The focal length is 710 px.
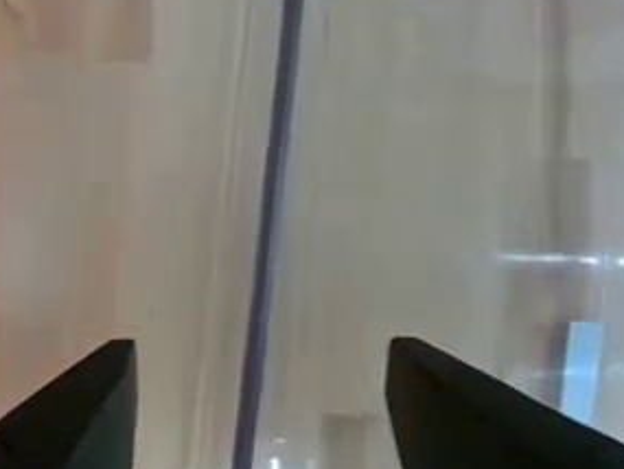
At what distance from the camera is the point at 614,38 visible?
19.7cm

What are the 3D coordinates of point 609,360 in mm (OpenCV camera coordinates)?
(74, 32, 192)

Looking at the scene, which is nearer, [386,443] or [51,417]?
[51,417]

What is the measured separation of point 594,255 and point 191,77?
0.11 metres

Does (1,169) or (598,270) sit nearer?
(1,169)

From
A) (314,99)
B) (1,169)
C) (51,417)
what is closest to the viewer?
(51,417)

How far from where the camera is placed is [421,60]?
0.18m

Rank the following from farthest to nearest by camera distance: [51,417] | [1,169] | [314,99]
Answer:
[314,99], [1,169], [51,417]

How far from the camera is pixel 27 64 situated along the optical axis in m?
0.16

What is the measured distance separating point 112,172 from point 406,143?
0.07 m

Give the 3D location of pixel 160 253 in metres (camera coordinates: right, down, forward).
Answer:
(-0.035, 0.004, 0.163)

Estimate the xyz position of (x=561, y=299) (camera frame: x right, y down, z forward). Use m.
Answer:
(0.062, 0.016, 0.189)

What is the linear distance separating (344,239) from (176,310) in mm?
44

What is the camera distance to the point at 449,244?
182 mm

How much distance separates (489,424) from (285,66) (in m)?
0.12

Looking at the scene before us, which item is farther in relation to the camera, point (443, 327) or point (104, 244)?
point (443, 327)

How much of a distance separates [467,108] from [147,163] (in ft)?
0.26

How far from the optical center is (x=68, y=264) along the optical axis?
15.8 centimetres

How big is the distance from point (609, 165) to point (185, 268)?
0.11 metres

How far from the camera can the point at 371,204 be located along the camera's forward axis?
0.18 m

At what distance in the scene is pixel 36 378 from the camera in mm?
154

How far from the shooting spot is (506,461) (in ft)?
0.25

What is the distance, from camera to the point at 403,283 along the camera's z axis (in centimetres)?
17.8
